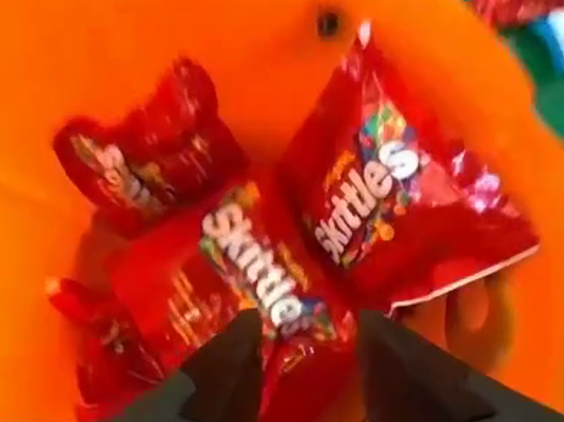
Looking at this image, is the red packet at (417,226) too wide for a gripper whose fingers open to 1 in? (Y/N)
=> Y
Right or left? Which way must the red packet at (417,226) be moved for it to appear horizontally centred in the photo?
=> left
